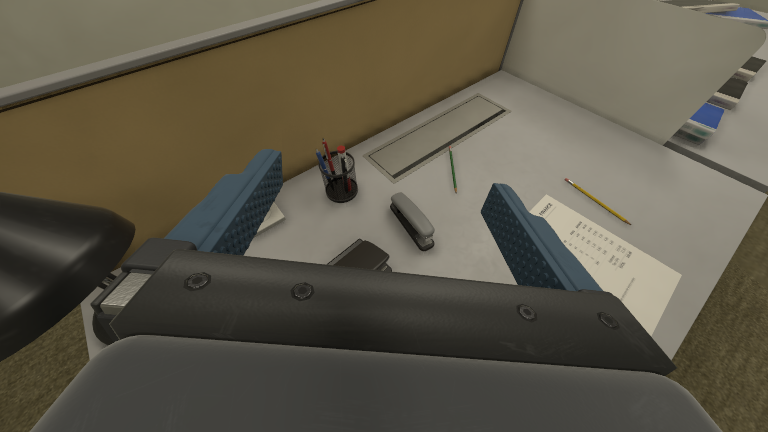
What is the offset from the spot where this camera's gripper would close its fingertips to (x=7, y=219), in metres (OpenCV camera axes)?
(-0.249, 0.020, 0.033)

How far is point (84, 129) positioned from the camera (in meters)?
0.437

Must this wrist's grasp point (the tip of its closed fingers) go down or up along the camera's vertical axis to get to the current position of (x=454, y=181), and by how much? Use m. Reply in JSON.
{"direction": "up", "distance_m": 0.071}

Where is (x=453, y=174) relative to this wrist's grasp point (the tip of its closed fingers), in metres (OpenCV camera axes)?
(0.180, -0.091, 0.586)

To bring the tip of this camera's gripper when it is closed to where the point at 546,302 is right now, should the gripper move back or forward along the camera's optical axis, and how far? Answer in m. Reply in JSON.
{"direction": "back", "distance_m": 0.084}

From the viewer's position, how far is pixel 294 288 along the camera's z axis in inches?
2.32

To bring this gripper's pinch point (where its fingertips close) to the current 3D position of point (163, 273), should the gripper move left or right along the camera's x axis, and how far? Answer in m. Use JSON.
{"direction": "left", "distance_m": 0.047}

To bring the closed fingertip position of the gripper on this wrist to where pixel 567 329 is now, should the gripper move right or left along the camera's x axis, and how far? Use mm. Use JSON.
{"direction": "right", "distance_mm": 38}

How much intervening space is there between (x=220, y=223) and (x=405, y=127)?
83.4 centimetres

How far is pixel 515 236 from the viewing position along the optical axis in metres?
0.125

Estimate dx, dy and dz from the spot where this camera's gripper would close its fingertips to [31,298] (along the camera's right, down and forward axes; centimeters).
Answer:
(-22.5, 6.9, 2.6)

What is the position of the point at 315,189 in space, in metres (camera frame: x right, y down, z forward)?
(-0.176, -0.068, 0.723)

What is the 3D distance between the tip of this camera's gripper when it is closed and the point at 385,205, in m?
0.538

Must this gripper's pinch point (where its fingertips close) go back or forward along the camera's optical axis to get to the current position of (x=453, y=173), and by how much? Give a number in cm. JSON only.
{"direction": "forward", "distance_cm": 58.8}

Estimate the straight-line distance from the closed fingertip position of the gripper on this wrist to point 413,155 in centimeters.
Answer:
66.3

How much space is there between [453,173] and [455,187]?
0.049 meters

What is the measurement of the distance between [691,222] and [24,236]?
1.054 metres

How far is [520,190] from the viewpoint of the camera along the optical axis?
0.713 metres

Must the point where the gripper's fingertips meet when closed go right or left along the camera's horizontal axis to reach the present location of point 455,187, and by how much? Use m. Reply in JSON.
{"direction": "right", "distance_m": 0.178}

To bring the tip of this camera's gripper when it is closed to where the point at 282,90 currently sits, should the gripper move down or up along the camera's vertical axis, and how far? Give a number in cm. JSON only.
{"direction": "up", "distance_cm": 24.9}
